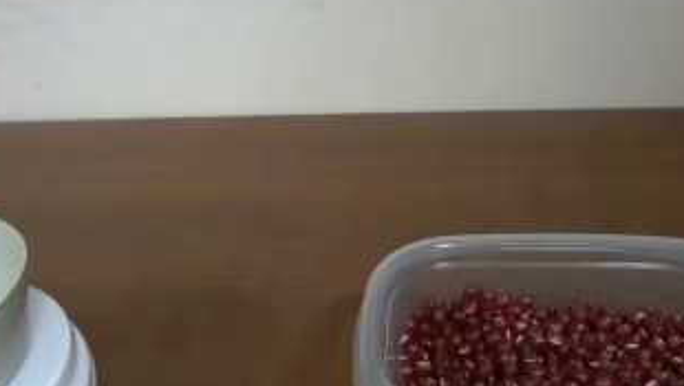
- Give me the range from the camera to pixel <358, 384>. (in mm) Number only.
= 249
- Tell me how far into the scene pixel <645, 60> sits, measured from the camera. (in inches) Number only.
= 23.2
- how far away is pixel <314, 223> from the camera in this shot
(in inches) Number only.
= 18.7
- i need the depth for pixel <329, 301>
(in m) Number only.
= 0.403
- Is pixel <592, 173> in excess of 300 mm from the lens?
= Yes.
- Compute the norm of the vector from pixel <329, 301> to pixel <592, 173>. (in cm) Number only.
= 22.8
